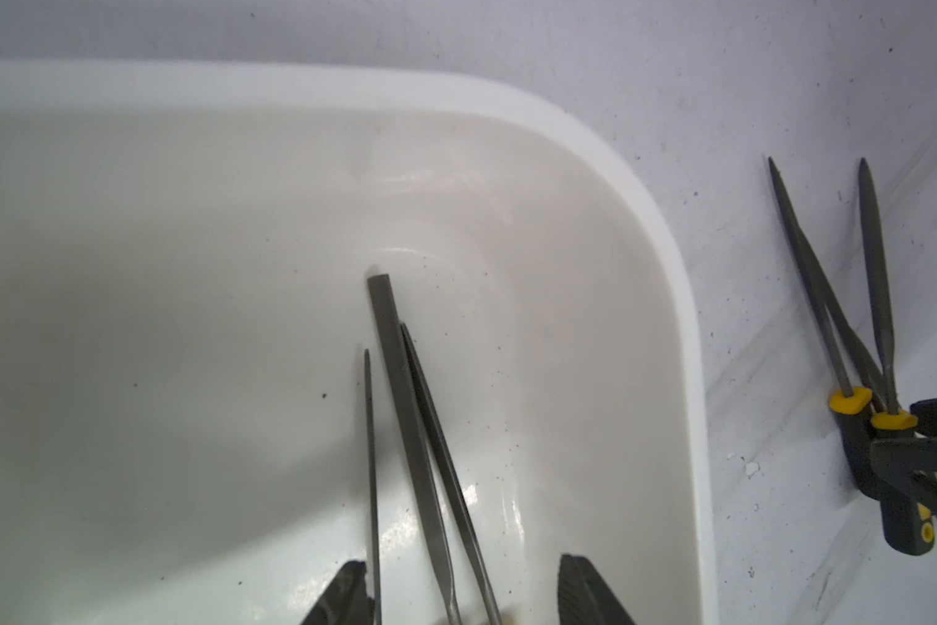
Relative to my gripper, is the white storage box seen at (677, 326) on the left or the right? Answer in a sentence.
Compared with the jaws, the white storage box seen at (677, 326) is off to the right.
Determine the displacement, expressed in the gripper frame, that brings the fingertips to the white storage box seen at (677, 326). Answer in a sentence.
Move the gripper 1.8 inches to the right, 2.0 inches up and 0.6 inches forward.
